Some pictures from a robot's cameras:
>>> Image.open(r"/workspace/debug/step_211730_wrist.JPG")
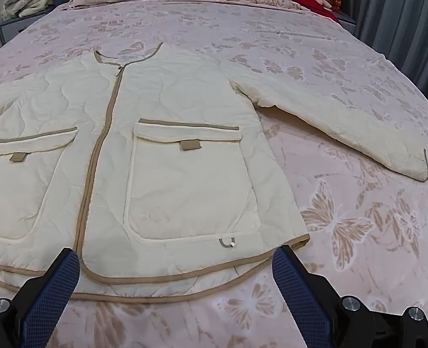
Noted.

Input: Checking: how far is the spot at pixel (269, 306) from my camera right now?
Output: about 0.251 m
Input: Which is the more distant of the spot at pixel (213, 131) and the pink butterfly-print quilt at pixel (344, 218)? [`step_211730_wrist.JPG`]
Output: the spot at pixel (213, 131)
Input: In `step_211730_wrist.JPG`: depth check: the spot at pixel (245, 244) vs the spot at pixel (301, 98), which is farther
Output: the spot at pixel (301, 98)
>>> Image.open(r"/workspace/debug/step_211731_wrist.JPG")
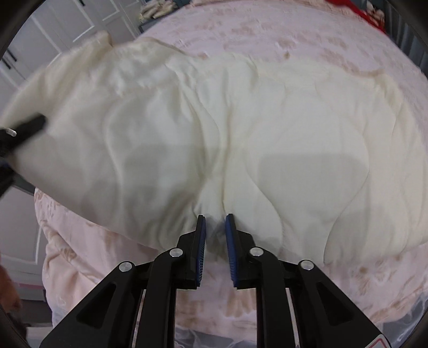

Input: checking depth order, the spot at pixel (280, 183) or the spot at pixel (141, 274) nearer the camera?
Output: the spot at pixel (141, 274)
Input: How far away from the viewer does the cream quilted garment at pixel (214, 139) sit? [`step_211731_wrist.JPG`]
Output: about 0.167 m
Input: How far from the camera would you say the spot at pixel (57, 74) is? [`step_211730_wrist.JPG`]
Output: about 0.506 m
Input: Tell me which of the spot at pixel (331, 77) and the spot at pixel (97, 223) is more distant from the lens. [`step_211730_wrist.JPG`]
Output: the spot at pixel (331, 77)
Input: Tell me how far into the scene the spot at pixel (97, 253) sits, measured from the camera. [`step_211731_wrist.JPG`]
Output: about 0.180 m
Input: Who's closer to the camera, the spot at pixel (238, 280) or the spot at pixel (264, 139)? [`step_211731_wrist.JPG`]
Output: the spot at pixel (238, 280)
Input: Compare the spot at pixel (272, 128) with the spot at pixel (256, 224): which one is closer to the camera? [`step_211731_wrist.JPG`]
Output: the spot at pixel (256, 224)
